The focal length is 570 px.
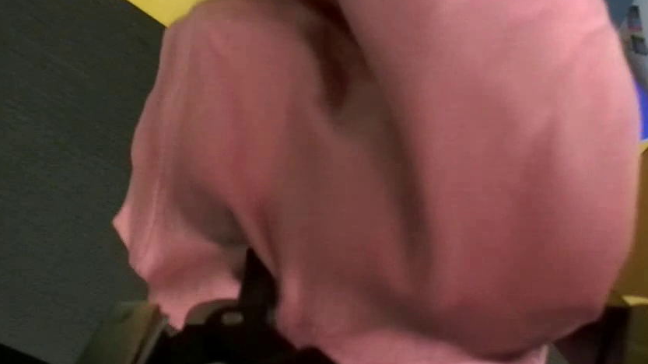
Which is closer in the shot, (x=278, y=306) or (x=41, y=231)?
(x=278, y=306)

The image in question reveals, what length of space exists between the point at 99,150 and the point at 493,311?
4.599 ft

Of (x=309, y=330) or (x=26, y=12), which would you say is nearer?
(x=309, y=330)

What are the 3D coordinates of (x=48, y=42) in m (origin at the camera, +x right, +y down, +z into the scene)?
(-0.616, -0.312, 1.280)

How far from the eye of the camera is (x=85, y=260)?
5.120 feet

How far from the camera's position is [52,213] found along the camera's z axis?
1476mm

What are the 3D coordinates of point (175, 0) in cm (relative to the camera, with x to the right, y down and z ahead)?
(-14.8, -18.0, 57.4)

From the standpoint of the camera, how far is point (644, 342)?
0.108 meters

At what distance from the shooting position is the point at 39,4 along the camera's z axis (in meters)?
1.242

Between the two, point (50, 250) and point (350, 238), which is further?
point (50, 250)

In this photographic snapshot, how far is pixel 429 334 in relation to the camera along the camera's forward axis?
15.1 centimetres

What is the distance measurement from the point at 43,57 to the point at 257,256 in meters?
1.336

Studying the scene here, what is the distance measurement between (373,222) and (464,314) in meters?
0.033

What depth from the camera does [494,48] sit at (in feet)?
0.458

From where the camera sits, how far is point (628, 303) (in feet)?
0.424

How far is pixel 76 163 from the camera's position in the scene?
141.6 centimetres

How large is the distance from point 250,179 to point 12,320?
69.75 inches

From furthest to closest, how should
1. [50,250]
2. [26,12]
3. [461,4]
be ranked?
[50,250], [26,12], [461,4]

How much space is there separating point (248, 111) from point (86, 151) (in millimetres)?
1360

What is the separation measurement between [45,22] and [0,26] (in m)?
0.099

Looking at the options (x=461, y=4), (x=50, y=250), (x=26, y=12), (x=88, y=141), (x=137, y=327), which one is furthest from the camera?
(x=50, y=250)

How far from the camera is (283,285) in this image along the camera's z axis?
0.159 m

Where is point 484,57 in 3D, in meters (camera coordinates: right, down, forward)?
(0.038, -0.030, 0.139)
